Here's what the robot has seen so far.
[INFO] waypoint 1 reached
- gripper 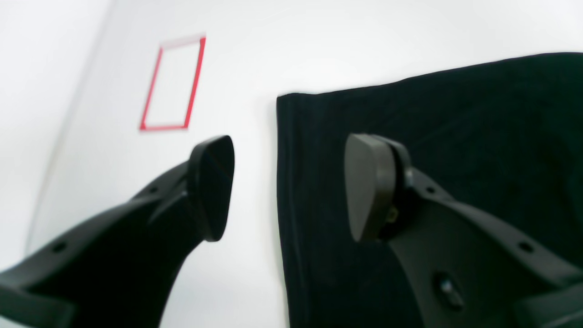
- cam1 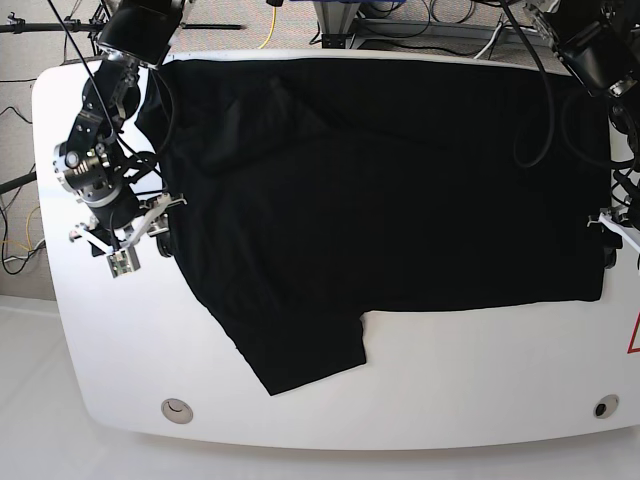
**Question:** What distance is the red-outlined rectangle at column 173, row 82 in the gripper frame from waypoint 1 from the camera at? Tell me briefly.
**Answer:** Close to 0.368 m.

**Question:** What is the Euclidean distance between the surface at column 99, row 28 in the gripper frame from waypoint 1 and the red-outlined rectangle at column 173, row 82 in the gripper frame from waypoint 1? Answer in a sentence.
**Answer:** I get 0.239 m.

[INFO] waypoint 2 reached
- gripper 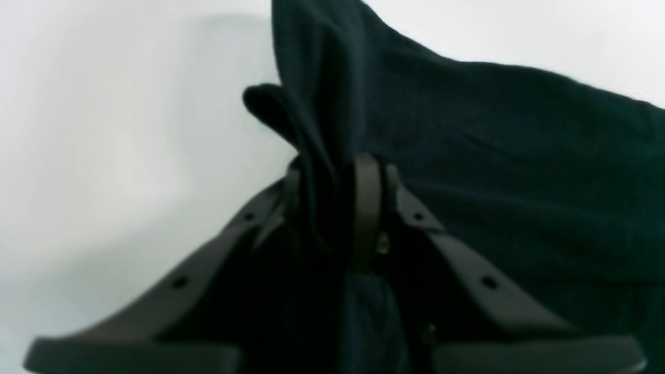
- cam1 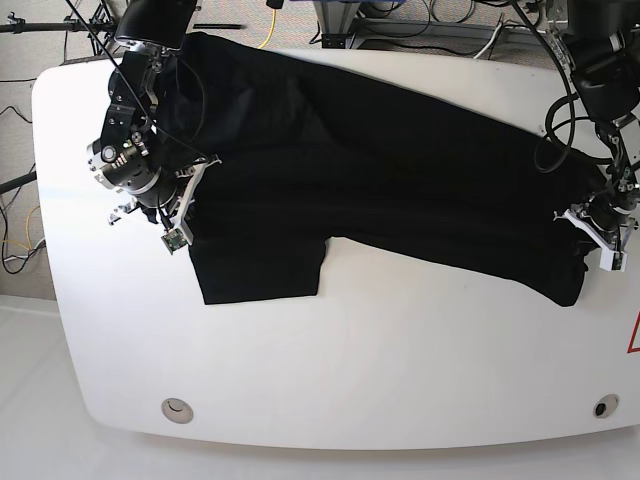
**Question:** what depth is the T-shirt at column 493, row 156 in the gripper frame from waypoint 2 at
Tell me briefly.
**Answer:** Close to 0.152 m.

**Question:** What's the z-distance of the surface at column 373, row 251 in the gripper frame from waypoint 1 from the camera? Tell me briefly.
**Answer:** Estimated at 0.221 m.

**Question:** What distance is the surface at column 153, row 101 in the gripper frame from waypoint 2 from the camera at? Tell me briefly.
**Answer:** 0.160 m or so.

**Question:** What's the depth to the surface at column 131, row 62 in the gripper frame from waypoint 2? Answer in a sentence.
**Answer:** I'd estimate 0.165 m.

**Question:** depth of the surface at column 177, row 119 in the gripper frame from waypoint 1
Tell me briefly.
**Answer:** Depth: 0.344 m.

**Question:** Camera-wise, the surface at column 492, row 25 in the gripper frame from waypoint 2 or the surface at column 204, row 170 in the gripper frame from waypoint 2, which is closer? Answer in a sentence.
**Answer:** It looks like the surface at column 204, row 170 in the gripper frame from waypoint 2 is nearer.

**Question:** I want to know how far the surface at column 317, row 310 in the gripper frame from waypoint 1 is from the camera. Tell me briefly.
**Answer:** 0.218 m, roughly.

